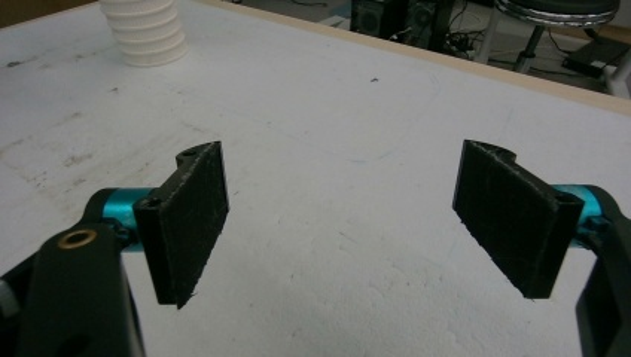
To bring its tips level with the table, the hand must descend nine centimetres.
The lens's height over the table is eighteen centimetres.
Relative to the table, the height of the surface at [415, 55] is zero centimetres.
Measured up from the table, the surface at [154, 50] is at two centimetres.
